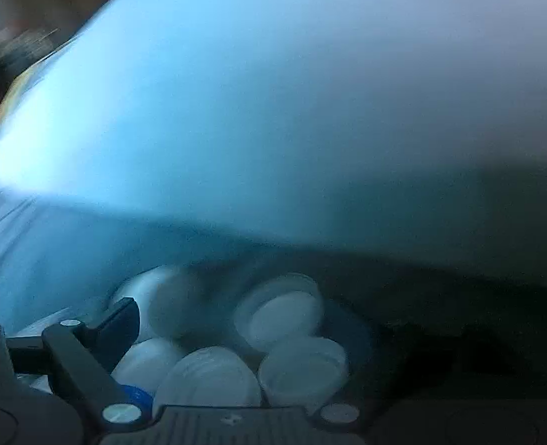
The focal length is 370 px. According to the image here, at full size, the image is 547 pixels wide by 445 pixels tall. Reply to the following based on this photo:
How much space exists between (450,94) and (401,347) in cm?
8.6

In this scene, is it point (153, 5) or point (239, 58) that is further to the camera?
point (153, 5)

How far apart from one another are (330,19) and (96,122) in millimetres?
236

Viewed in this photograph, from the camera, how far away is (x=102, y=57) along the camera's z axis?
0.27m

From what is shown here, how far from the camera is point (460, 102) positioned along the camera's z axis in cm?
11.3

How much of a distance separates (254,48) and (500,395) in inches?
6.62

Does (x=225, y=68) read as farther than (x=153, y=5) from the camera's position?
No

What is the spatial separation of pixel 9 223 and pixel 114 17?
308 mm

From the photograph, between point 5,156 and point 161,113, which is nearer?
point 161,113

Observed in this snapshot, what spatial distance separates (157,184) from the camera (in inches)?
9.95

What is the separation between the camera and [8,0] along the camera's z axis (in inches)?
71.32

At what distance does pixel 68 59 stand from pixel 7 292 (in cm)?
24.2

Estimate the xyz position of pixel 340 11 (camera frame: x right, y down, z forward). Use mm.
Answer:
(29, -84, 131)

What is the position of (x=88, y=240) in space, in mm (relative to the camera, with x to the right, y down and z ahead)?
(-146, 15, 270)

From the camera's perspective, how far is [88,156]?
12.44 inches

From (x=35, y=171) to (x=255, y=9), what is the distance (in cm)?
42.4

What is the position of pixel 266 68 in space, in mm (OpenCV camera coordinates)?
(-2, -72, 165)

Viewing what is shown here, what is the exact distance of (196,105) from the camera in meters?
0.20

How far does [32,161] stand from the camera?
0.43 metres

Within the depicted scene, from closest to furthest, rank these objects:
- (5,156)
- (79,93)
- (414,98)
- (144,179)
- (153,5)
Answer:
(414,98)
(153,5)
(144,179)
(79,93)
(5,156)

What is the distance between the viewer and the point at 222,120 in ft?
0.64

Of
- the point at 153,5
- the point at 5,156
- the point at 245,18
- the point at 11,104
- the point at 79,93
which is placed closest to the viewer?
the point at 245,18

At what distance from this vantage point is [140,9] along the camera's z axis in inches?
9.05
